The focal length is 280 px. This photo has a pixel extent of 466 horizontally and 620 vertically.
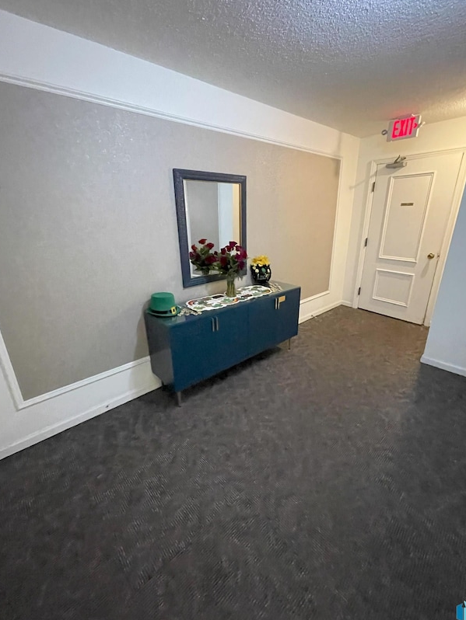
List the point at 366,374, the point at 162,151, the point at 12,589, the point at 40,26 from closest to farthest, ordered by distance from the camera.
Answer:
the point at 12,589
the point at 40,26
the point at 162,151
the point at 366,374

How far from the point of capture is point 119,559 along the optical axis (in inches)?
49.2

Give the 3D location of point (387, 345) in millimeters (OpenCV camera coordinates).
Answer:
(1737, 399, 3072)

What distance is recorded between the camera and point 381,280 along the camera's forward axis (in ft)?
12.6

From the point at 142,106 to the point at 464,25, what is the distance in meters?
1.88

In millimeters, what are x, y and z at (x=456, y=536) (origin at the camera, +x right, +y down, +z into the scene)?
(1064, 1080, 1289)

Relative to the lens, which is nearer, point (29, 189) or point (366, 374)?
point (29, 189)

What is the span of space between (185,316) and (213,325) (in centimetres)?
24

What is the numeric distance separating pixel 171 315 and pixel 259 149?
1.80 m

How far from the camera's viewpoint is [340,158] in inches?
136

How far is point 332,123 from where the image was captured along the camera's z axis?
3.05 m

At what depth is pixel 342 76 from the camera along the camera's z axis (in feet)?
6.60

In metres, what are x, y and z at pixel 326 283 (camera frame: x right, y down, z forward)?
(1.35, -0.38, 3.97)

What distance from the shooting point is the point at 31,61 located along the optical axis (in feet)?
4.82

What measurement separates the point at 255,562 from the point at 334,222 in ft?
12.0

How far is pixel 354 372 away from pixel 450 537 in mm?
1396

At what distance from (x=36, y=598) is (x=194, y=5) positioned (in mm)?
2708

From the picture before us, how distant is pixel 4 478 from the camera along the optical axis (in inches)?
64.8

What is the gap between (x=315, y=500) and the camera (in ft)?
4.84

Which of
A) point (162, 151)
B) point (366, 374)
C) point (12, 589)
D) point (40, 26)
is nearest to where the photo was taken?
point (12, 589)

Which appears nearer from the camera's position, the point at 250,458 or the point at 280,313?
the point at 250,458

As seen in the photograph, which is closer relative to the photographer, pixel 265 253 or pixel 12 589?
pixel 12 589

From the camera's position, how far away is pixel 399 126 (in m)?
2.74
